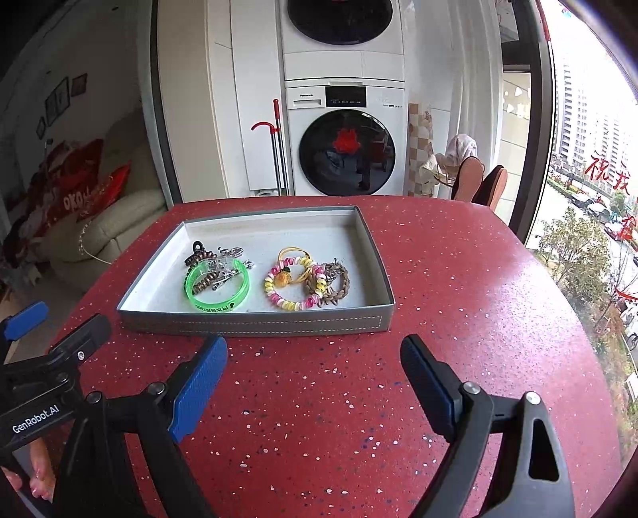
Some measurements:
* **true distance the red speckled table near <327, 418> to the grey tray near <255, 324> (millimetres):** 101
* **Euclidean the spot at pixel <419, 367>–the spot at pixel <277, 335> (millimetres):** 153
* **nearer to lens (the spot at pixel <255, 354> / the red speckled table near <327, 418>):** red speckled table near <327, 418>
* **the grey tray near <255, 324> depth estimate (millimetres):** 208
* **true distance the spot at pixel <337, 130> to the spot at pixel <178, 309> (millimetres):** 1125
* **the spot at pixel <419, 367> camera range (millimetres):** 87
* **the spot at pixel <178, 309> or the spot at pixel <394, 452> in front:** spot at pixel <394, 452>
* **closer to viewer the spot at pixel <337, 130> vs the spot at pixel <368, 365>:** spot at pixel <368, 365>
